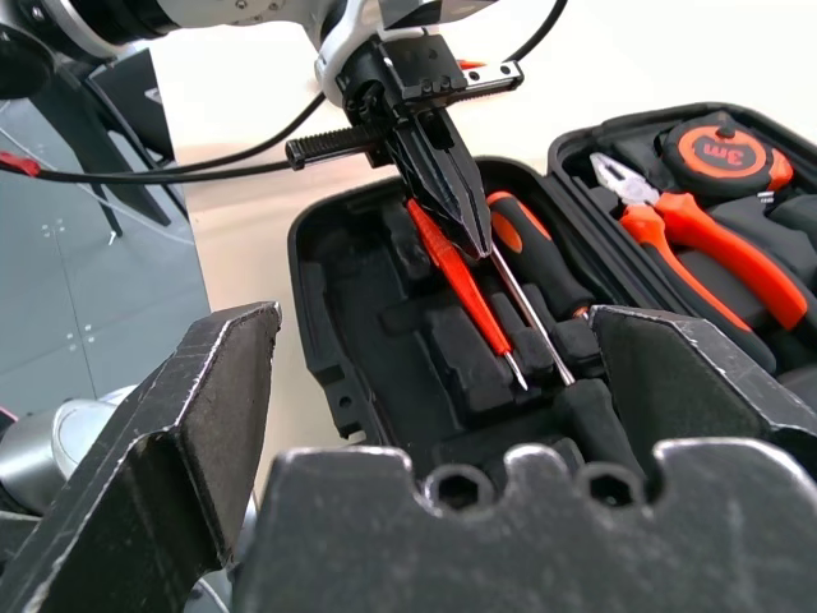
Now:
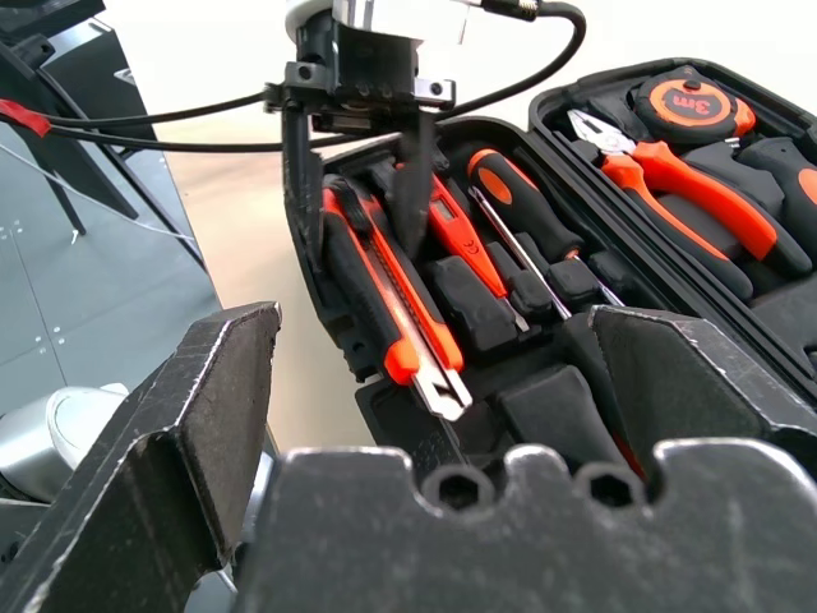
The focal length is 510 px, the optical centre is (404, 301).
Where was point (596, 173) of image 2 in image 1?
[614, 225]
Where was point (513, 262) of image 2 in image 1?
[518, 317]
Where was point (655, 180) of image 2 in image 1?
[677, 236]
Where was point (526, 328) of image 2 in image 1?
[525, 388]
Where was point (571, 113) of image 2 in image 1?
[593, 156]
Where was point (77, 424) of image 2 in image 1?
[78, 438]
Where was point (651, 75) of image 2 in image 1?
[682, 120]
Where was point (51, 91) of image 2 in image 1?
[96, 99]
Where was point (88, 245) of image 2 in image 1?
[124, 247]
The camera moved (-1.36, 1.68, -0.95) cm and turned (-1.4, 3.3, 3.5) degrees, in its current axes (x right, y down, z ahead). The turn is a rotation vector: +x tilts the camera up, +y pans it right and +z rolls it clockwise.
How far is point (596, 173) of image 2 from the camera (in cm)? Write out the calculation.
Match in image 1: (614, 225)
Lens distortion: small
With the camera's turn undone = (614, 225) rotated by (1.4, -3.3, -3.5) degrees = (576, 202)
Disparity in y = 202 - 173 = 29 px
Pixels from centre = 202 - 301 = -99 px
Depth = (focal length * move down - pixels from centre * move ahead) / disparity = (510 * 1.68 - (-99) * (-0.95)) / 29 = (856.8 - 94.05) / 29 = 762.75 / 29 = 26.3 cm
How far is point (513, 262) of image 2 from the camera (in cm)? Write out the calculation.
Match in image 1: (518, 317)
Lens distortion: small
With the camera's turn undone = (518, 317) rotated by (1.4, -3.3, -3.5) degrees = (488, 298)
Disparity in y = 298 - 262 = 36 px
Pixels from centre = 298 - 301 = -3 px
Depth = (focal length * move down - pixels from centre * move ahead) / disparity = (510 * 1.68 - (-3) * (-0.95)) / 36 = (856.8 - 2.85) / 36 = 853.95 / 36 = 23.7 cm
